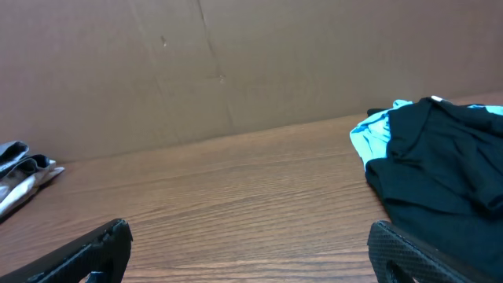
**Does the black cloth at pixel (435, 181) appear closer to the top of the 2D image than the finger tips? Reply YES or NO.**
YES

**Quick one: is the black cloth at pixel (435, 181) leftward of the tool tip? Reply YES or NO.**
NO

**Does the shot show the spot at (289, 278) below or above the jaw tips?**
below

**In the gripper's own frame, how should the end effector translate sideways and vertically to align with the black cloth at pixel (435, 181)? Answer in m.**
0.235 m to the right and 0.109 m down

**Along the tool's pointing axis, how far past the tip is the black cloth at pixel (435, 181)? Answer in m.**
0.200 m

